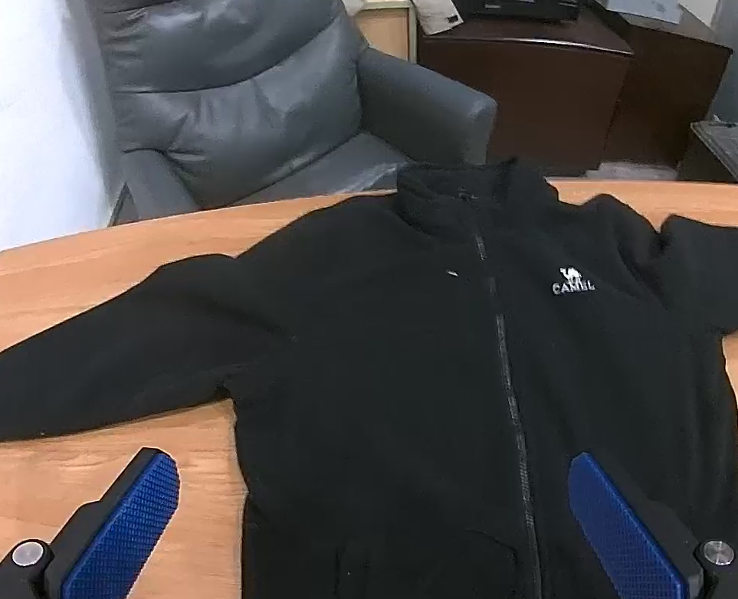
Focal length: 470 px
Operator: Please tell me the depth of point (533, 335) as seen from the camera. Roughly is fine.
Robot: Around 0.45 m.
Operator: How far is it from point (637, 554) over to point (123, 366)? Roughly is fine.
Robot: Around 0.50 m.
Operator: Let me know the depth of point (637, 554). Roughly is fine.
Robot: Around 0.07 m.
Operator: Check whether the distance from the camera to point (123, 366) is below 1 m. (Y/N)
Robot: Y.
